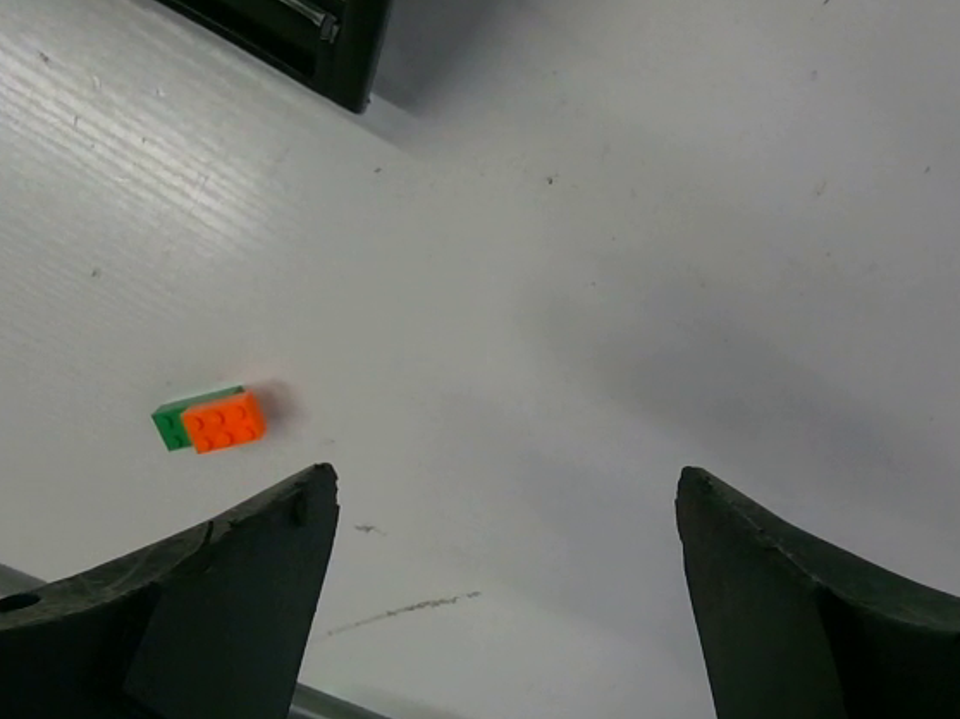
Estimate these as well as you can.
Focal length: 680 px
**To get the orange lego at (x=226, y=424) farther from the gripper, should someone slide it left or right in the camera image?
Options: right | left**
left

**If the green brick at (x=167, y=415) is the target, is a rightward correction in the camera view the wrong move?
Options: no | yes**
yes

**Within the frame, could more equal-width items be lined up side by side to the right of the green brick at (x=167, y=415) than to its left?
Options: no | yes**
yes

